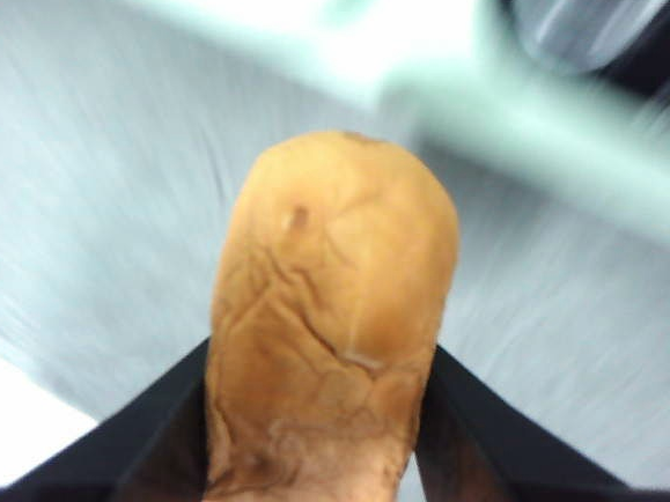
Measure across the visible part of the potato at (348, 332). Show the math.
Physical span ≈ 4.1 cm
Opposite edges: (212, 302), (432, 352)
Span in pixels = √((432 - 212)² + (352 - 302)²) = 226 px
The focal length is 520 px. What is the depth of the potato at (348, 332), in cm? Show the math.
Depth = focal length · physical span / span in pixels = 520 · 4.1 / 226 = 9.4 cm
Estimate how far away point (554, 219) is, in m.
0.201
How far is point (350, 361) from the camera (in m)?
0.086
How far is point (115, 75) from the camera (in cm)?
23.6
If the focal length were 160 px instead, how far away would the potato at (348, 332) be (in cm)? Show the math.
Depth = focal length · physical span / span in pixels = 160 · 4.1 / 226 = 2.9 cm
